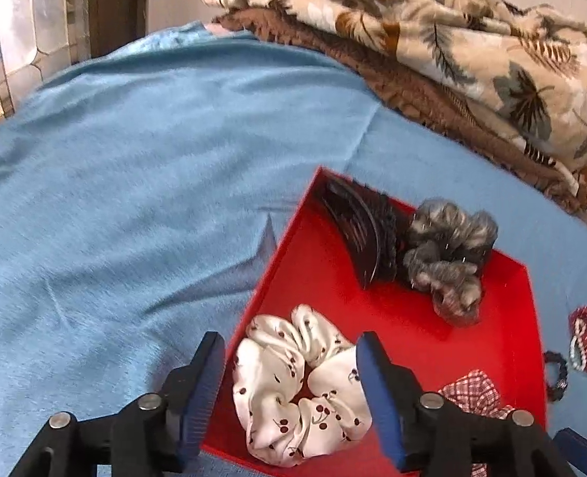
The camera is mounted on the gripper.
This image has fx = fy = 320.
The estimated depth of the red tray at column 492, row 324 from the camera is 24.1 cm.
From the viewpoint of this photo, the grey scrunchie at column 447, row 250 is 22.1 cm away.
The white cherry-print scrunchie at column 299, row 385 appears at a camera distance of 14.9 cm.
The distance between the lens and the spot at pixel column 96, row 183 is 24.8 cm.
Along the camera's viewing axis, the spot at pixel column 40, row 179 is 23.6 cm out.
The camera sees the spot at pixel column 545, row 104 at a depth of 37.3 cm.
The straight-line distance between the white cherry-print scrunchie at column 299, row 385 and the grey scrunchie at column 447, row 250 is 14.9 cm.
